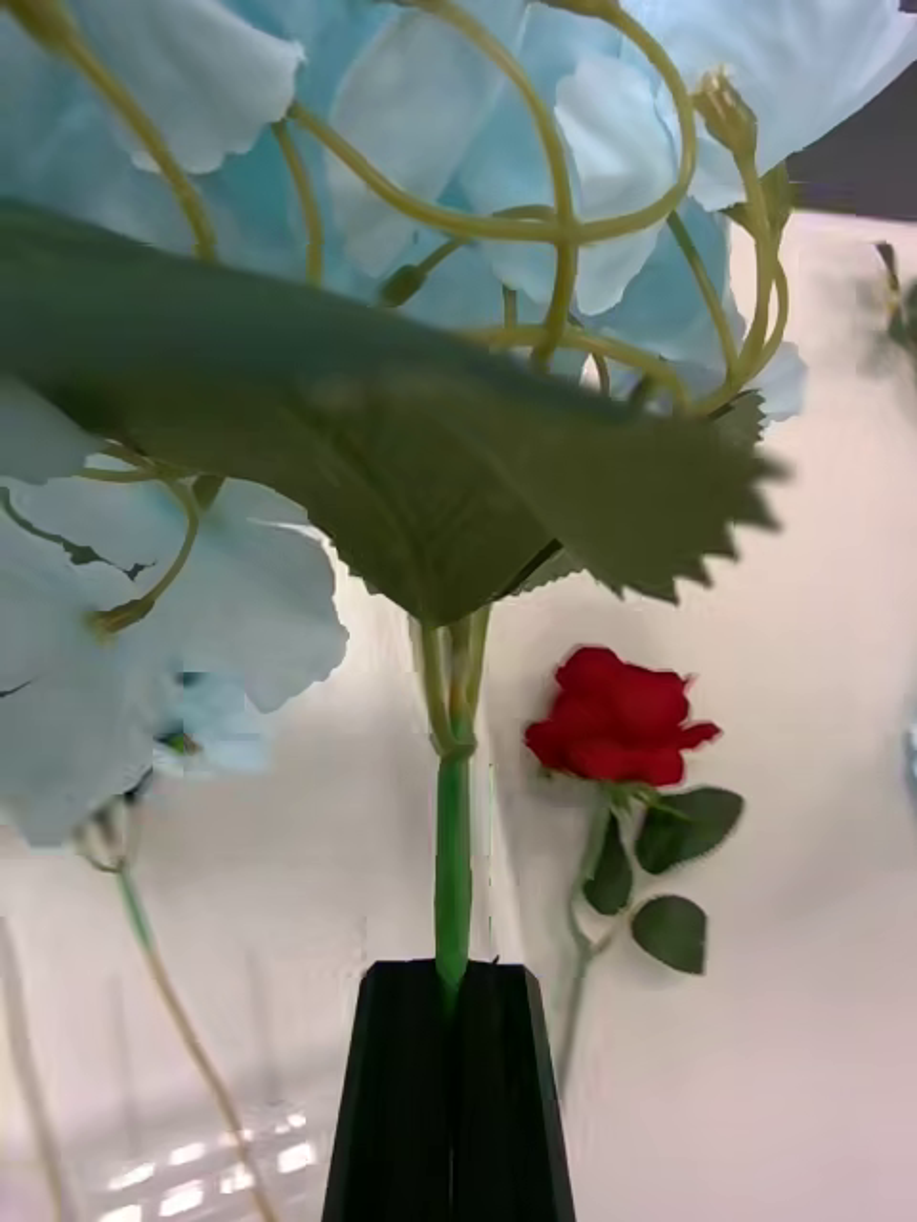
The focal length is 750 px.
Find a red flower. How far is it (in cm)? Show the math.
Position in the image: (600, 715)
Opposite edges: (554, 700), (690, 749)
Span in the image = √((690 - 554)² + (749 - 700)²) = 145 px
Actual span ≈ 6.8 cm
Depth = focal length · actual span / span in the image = 750 · 6.8 / 145 = 35.2 cm
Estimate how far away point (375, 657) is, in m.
0.37
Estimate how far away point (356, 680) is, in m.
0.37
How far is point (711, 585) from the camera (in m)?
0.45
